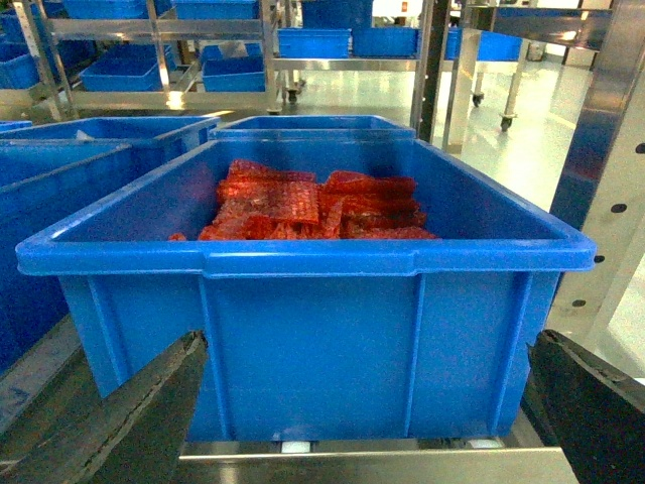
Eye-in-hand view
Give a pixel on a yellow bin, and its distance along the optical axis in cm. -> I don't see a yellow bin.
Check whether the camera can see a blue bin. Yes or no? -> yes
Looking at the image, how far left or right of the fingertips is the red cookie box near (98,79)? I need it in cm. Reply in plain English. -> I don't see any red cookie box in this image.
